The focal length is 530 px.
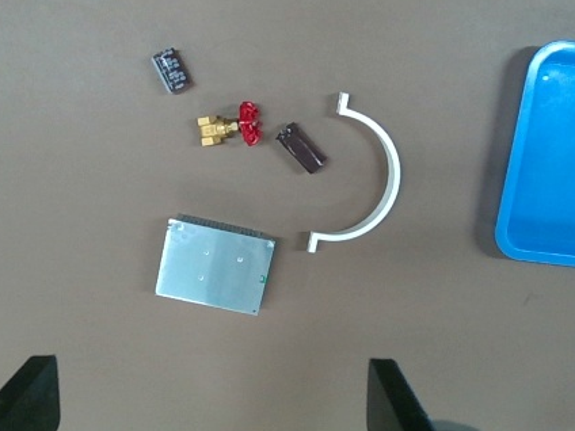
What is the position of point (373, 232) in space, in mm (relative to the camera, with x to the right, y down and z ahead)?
(108, 21, 683)

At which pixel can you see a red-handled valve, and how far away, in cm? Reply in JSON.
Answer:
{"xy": [235, 125], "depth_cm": 61.8}

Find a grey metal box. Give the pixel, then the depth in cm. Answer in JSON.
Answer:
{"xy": [216, 264], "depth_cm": 63.8}

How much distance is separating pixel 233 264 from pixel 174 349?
158 mm

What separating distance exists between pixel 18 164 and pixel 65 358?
0.267 m

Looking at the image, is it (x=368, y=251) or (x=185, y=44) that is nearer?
(x=185, y=44)

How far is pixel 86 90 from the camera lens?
0.617 meters

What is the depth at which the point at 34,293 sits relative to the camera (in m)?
0.670

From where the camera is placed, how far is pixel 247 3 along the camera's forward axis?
0.609m

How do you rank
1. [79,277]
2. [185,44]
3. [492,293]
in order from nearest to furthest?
[185,44] → [79,277] → [492,293]

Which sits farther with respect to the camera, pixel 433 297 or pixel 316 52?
pixel 433 297

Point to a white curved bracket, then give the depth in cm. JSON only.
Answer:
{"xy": [393, 172], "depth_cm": 64.5}

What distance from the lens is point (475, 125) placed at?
2.170ft

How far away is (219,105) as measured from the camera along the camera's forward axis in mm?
633

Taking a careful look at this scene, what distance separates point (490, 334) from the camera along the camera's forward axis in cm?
72.6

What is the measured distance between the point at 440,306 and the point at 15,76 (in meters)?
0.613

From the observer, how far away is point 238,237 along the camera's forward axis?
63.2 centimetres

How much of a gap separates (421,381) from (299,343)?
0.175 meters

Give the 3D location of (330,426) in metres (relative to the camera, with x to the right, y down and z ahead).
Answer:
(0.057, 0.289, 0.742)

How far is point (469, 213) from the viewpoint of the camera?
2.252 ft
